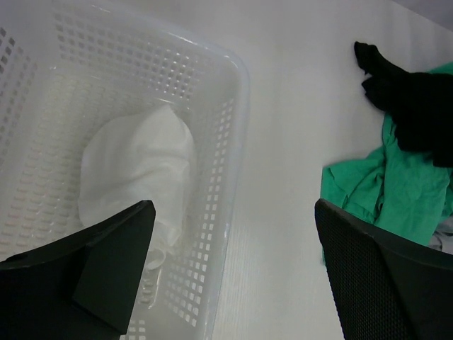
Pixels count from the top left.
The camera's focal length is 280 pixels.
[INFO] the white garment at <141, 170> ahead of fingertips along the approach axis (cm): 10.8
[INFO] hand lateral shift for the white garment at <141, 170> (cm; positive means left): 9.6
